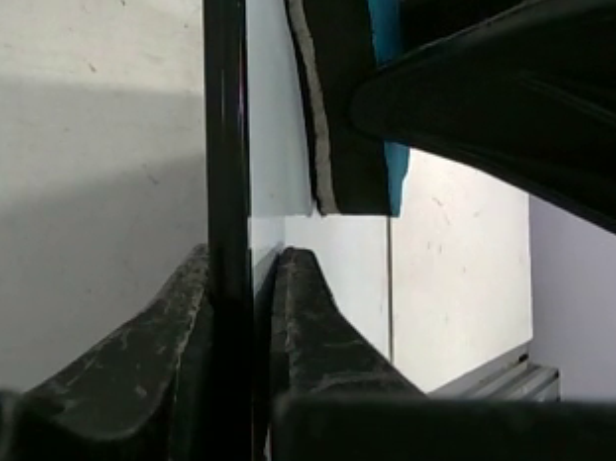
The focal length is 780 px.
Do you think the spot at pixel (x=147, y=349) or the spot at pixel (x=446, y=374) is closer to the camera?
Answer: The closer one is the spot at pixel (x=147, y=349).
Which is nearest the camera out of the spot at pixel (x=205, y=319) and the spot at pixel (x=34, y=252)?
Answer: The spot at pixel (x=205, y=319), I think.
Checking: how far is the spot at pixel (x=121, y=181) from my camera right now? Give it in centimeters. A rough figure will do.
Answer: Around 32 centimeters.
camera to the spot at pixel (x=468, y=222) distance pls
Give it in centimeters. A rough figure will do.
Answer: Its depth is about 66 centimeters.
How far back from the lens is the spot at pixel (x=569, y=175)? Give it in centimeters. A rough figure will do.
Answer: The camera is 17 centimeters from the spot at pixel (x=569, y=175).
